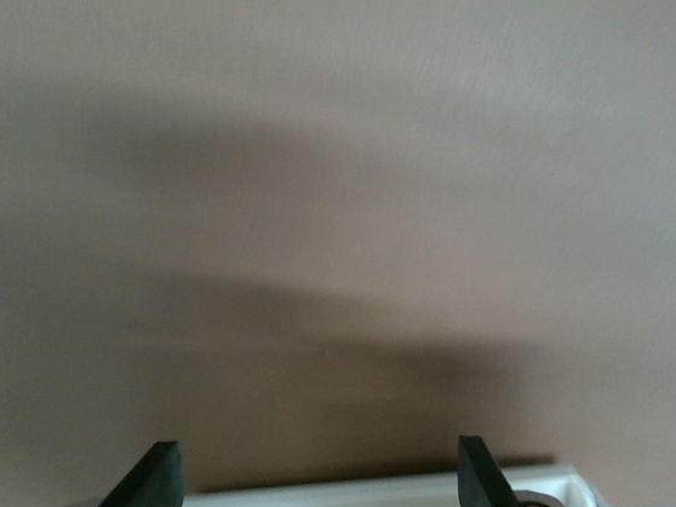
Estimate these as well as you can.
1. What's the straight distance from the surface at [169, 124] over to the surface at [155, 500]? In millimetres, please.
Measured point to point, the surface at [169, 124] and the surface at [155, 500] are 166 mm apart.
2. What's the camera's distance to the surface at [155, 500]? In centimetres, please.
The depth of the surface at [155, 500] is 13.0 cm.
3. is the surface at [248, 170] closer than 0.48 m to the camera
yes
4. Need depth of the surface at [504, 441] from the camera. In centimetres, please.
The surface at [504, 441] has a depth from the camera of 28.9 cm.
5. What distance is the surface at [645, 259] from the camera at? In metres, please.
Along the camera's viewing axis, the surface at [645, 259] is 0.256 m out.
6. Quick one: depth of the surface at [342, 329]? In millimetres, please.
Looking through the camera, the surface at [342, 329] is about 262 mm away.
